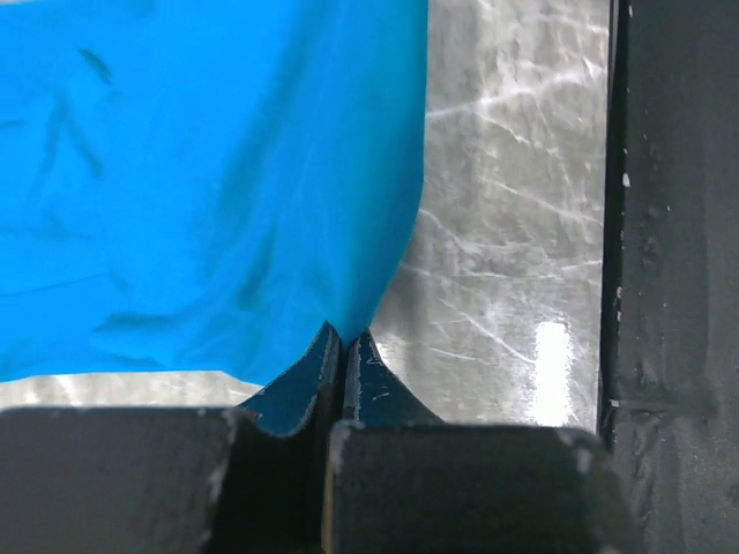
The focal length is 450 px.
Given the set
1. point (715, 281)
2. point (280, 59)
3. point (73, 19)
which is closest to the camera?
point (715, 281)

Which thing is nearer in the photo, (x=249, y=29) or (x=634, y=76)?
(x=634, y=76)

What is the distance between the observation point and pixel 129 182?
25.1 centimetres

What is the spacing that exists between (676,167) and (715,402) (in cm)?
10.7

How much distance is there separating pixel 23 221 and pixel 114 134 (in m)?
0.077

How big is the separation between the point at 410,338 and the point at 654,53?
6.90 inches

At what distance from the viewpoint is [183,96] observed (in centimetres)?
24.4

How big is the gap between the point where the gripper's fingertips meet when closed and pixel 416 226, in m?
0.096

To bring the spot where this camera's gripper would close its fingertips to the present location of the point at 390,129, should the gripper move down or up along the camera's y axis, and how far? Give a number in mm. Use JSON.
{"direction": "up", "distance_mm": 87}

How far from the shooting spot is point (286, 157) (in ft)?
0.765

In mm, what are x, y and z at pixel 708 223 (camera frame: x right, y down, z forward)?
(153, -25, 201)

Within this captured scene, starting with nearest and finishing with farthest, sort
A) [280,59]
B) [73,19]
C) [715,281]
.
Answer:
[715,281], [280,59], [73,19]

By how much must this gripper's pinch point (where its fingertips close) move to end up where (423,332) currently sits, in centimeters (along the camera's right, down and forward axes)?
(3.4, 0.9, 7.8)

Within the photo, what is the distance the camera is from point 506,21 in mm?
221

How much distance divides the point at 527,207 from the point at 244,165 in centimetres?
14.5

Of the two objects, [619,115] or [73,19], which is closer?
[619,115]

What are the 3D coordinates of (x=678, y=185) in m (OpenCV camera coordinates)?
(0.141, -0.043, 0.204)

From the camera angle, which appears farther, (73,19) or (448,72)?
(73,19)

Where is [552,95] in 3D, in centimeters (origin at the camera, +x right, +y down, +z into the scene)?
(8.9, -8.9, 21.7)

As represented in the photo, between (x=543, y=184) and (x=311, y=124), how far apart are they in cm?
11.8

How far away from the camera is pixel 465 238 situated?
224 millimetres

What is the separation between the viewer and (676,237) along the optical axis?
0.204 meters

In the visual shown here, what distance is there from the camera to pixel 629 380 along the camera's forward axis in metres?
0.208

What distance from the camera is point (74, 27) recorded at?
25.7 centimetres

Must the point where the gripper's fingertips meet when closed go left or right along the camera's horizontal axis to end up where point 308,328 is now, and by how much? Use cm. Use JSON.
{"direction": "left", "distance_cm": 2.3}

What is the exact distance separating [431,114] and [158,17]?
0.162 metres

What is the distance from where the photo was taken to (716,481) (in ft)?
0.657
